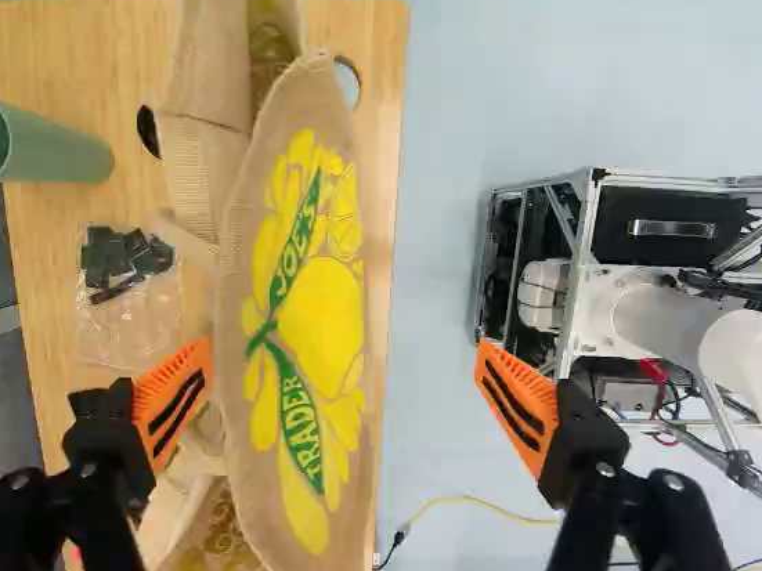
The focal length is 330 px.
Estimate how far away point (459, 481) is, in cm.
134.1
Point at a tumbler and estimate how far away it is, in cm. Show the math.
Position in the image: (54, 147)
Endpoints: (10, 182), (34, 114)
Apparent size = √((34 - 10)² + (182 - 114)²) = 72 px
Real size ≈ 7.7 cm
Distance from the camera = focal length × real size / apparent size = 330 × 7.7 / 72 = 35.3 cm
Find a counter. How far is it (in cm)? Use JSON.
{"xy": [76, 58], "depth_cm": 45.3}
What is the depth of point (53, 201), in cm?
49.3
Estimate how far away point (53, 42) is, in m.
0.45
